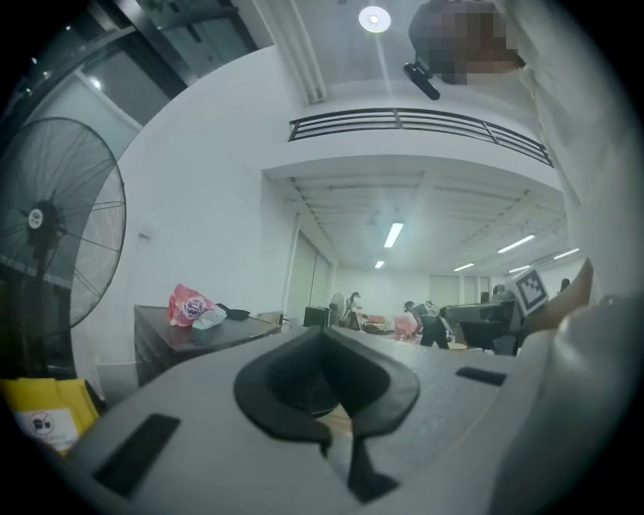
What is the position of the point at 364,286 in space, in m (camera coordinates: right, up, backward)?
(1.852, -1.354, -6.239)

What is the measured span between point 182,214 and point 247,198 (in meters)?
0.738

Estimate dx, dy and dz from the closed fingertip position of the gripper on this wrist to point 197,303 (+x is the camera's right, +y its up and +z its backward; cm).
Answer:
(-52.5, -15.1, -40.4)

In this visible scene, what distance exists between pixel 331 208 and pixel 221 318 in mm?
2604

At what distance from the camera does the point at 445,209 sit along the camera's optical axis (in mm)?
2158

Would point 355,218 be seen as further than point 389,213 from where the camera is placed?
Yes

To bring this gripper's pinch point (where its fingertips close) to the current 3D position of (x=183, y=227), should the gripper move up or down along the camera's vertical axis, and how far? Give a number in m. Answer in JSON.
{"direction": "up", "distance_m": 0.249}

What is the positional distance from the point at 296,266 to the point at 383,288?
174.67 inches

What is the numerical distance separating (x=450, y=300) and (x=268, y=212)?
745.4 centimetres

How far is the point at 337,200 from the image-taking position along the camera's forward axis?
2.540m

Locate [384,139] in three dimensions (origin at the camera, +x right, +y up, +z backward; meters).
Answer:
(0.667, 1.214, -1.294)

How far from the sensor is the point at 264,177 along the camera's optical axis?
1.708 metres

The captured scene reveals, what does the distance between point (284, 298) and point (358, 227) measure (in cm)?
226.3

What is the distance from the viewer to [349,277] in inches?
255.79

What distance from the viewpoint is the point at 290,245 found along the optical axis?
2.550 meters

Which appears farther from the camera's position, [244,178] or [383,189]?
[383,189]

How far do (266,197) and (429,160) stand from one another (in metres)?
1.897

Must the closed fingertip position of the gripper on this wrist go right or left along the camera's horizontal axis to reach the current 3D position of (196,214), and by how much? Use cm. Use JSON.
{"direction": "left", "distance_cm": 98.2}

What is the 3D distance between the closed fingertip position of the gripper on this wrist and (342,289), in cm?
652.5

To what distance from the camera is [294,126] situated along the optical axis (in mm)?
2037

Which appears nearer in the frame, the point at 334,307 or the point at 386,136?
the point at 386,136

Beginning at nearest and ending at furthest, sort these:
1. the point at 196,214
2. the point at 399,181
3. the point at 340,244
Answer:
the point at 196,214 → the point at 399,181 → the point at 340,244

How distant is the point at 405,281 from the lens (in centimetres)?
588.7

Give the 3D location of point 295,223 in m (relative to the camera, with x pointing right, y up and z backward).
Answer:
(-0.466, 0.553, -2.657)

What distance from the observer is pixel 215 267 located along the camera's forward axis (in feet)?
3.875

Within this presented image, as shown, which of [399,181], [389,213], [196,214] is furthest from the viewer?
[389,213]

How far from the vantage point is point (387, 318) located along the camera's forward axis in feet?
18.442
